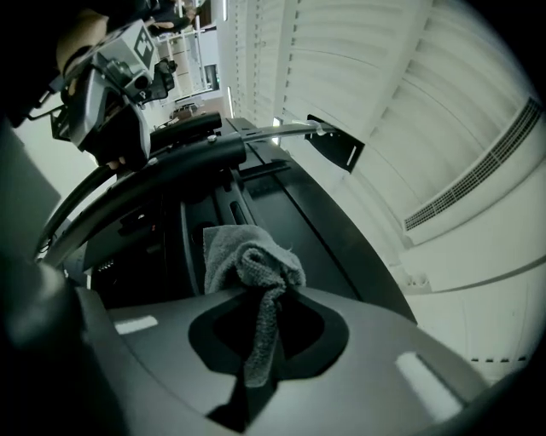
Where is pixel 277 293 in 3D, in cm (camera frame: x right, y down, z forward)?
(0.3, 5.6, 8.8)

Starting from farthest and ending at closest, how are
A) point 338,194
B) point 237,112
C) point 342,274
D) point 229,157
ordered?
point 237,112 > point 338,194 > point 342,274 > point 229,157

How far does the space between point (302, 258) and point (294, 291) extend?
5.07 inches

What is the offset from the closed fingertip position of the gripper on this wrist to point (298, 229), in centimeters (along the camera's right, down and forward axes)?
(5.3, -3.2, 13.5)

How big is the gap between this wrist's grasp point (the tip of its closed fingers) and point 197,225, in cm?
10.7

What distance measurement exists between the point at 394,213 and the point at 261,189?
60.62 inches

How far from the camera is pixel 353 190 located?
1502 millimetres

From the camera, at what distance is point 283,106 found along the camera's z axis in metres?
1.970

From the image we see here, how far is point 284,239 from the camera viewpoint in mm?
225

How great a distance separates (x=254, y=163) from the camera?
13.97 inches

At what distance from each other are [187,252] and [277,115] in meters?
2.881

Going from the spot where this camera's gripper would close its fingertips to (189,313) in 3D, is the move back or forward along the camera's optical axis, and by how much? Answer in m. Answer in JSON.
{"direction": "back", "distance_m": 0.058}

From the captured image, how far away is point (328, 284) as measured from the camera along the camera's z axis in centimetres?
18.6

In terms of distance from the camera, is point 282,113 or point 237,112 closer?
point 282,113

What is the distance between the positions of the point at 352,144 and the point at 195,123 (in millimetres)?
427

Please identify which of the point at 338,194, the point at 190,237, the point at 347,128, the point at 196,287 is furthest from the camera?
the point at 338,194

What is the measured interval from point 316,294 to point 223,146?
19.9cm

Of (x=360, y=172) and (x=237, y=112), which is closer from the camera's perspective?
(x=360, y=172)

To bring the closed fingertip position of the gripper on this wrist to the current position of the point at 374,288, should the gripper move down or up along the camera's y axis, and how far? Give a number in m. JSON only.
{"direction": "down", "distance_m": 0.080}

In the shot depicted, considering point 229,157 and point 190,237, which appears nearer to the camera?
point 190,237

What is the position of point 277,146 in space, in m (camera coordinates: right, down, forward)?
(0.014, -0.274, 0.448)

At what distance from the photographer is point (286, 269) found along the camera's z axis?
9.9cm

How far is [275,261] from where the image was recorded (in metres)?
0.099

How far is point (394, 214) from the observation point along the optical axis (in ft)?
3.567

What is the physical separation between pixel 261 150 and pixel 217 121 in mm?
169

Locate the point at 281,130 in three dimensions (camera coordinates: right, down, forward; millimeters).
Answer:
(17, -211, 274)

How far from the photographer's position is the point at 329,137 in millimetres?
366
